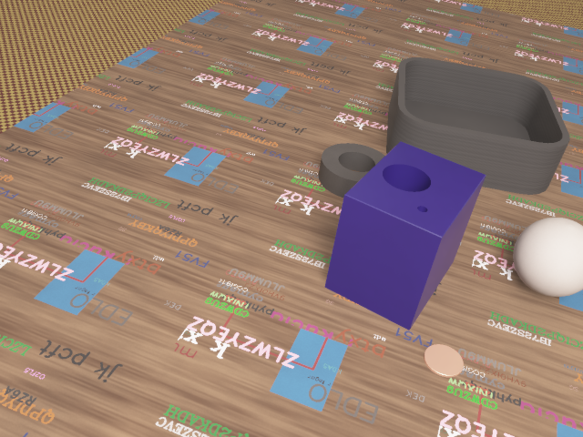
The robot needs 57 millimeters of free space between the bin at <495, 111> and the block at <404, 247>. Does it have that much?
yep

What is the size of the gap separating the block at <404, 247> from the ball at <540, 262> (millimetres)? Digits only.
37

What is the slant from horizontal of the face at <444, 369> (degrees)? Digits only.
1

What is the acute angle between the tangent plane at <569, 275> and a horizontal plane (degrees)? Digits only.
76

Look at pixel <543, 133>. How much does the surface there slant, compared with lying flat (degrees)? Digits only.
90

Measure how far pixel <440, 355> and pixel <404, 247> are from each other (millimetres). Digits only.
75

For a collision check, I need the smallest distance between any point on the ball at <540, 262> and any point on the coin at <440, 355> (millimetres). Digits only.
83

